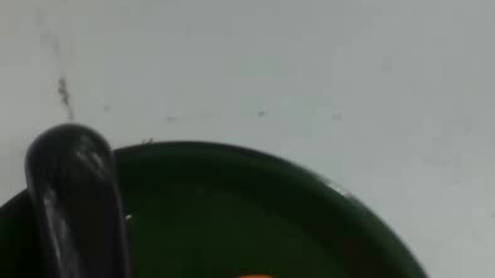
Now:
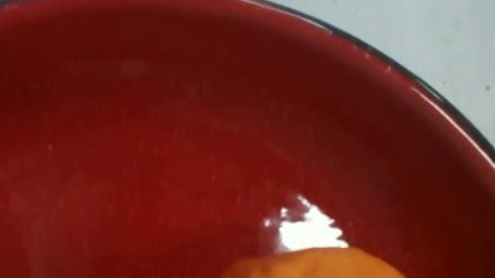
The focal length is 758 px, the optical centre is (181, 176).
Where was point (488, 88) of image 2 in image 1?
out of view
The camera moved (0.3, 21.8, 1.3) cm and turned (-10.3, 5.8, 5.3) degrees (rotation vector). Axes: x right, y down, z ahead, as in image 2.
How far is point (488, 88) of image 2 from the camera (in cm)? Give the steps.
Same point in image 1: out of view, so can't triangulate
Estimated depth ≈ 26.2 cm
